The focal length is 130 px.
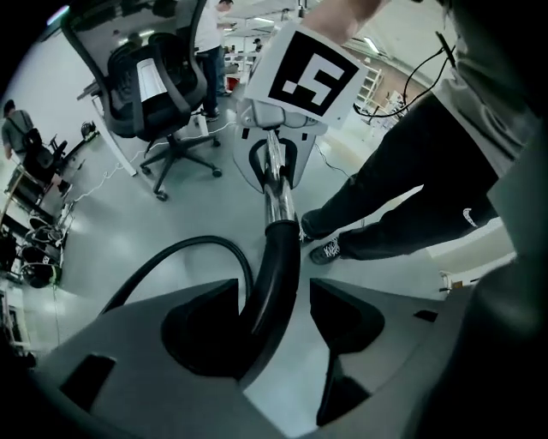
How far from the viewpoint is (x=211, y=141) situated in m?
1.008

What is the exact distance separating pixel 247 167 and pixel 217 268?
1.868 ft

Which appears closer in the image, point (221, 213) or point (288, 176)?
point (288, 176)

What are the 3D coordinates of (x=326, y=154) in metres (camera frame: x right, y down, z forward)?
(0.515, -0.618, 1.157)

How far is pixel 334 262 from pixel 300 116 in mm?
752

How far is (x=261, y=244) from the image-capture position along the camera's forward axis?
0.664m

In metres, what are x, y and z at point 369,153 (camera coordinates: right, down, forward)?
(1.847, -1.252, 2.038)

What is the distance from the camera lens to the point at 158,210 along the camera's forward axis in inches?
25.72

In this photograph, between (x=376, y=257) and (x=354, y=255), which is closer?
(x=376, y=257)

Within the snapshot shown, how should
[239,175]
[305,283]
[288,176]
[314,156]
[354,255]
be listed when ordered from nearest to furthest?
1. [288,176]
2. [354,255]
3. [305,283]
4. [239,175]
5. [314,156]

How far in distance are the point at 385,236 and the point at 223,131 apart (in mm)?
1481

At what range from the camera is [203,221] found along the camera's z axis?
2.200 feet

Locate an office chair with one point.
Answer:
(159, 86)

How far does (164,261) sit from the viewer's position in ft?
1.759

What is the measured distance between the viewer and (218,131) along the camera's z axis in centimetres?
110.3

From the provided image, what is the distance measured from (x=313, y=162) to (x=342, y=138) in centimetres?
167.1

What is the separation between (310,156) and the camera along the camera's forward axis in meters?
1.085

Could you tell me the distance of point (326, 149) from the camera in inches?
47.50
